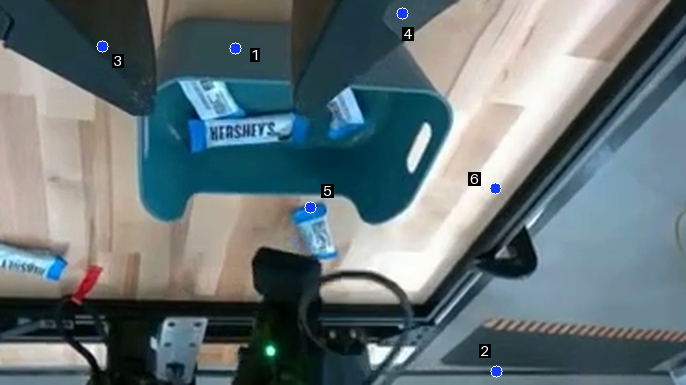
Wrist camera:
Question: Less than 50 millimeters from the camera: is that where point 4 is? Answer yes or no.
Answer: No.

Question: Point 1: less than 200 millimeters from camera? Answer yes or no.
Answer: No.

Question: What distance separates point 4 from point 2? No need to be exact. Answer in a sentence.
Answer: That's roughly 3590 millimeters.

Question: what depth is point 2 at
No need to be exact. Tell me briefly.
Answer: About 3410 millimeters from the camera.

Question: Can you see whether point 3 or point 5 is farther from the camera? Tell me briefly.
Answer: Point 5.

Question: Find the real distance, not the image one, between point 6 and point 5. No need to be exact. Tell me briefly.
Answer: About 183 millimeters apart.

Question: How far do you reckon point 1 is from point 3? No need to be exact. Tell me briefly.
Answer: 299 millimeters

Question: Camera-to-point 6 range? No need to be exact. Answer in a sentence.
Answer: It's roughly 606 millimeters from the lens.

